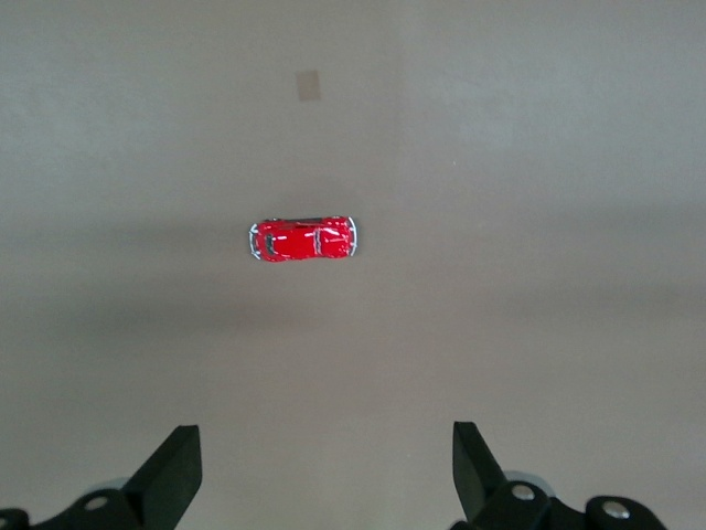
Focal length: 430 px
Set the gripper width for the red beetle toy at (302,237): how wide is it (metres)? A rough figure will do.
approximately 0.04 metres
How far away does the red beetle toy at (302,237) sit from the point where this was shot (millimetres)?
approximately 461 millimetres
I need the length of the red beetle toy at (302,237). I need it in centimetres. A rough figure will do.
approximately 12 centimetres
